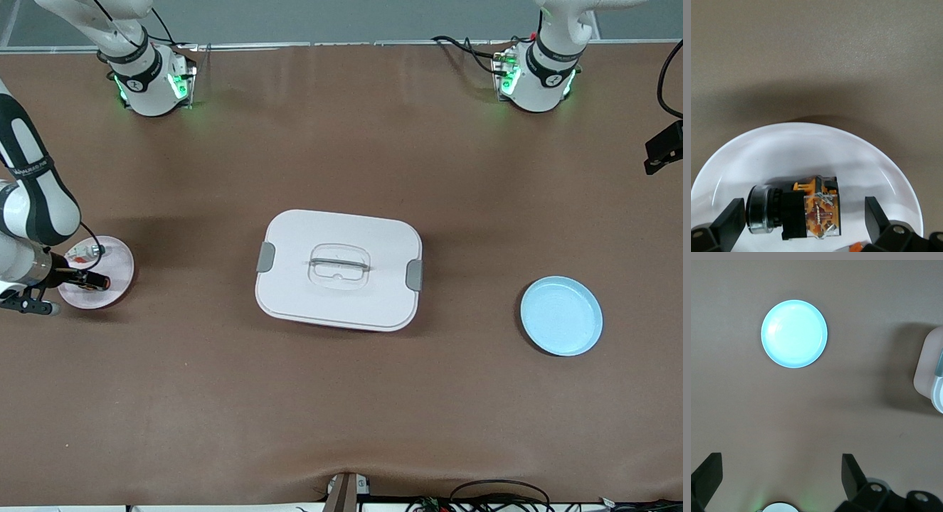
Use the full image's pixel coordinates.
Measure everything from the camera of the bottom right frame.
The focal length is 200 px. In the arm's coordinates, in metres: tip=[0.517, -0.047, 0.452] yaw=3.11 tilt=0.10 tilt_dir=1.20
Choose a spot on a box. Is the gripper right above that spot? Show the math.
Box: at (940, 373)
Where the gripper would land: (796, 381)
Error right in the picture ≈ 0.321 m
Error up in the picture ≈ 0.038 m
Picture right, in the arm's axes = (cos(yaw), sin(yaw)) = (cos(3.11), sin(3.11)) = (-1.000, 0.032)
Picture up, in the arm's axes = (-sin(yaw), cos(yaw)) = (-0.032, -1.000)
Move = error right · picture right + error up · picture up = 0.321 · (-1.000, 0.032) + 0.038 · (-0.032, -1.000) = (-0.322, -0.028) m
New position = tip + move = (0.517, -0.047) + (-0.322, -0.028) = (0.195, -0.075) m
Distance to move = √((-0.322)² + (-0.028)²) = 0.323 m
Lined up (within 0.02 m)? 0.323 ≥ 0.02, so no
